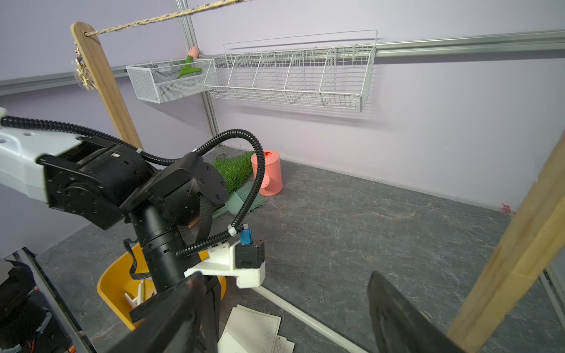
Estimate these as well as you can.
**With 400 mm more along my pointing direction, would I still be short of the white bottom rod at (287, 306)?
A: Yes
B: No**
B: No

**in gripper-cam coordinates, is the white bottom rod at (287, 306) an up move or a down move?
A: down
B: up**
A: down

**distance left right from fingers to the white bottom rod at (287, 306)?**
right 4 mm

